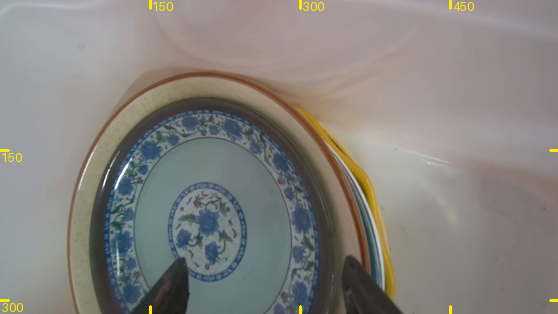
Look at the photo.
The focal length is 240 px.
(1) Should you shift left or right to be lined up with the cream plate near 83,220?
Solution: left
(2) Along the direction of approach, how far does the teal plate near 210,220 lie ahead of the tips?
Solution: 4.8 cm
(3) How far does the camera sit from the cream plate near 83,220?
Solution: 15.8 cm
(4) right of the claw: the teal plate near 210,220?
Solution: nope
